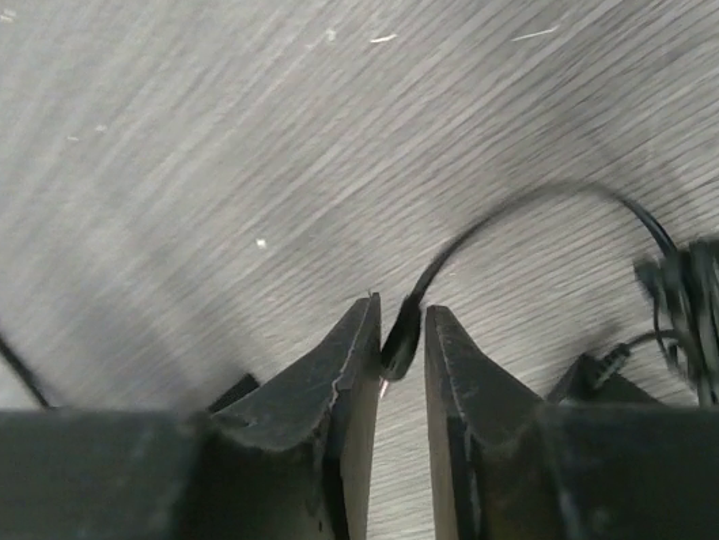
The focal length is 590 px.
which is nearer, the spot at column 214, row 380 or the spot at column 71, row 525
the spot at column 71, row 525
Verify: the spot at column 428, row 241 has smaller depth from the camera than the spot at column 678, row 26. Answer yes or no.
no
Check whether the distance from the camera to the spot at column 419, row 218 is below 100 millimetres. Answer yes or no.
no
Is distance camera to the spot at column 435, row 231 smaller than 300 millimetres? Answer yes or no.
yes
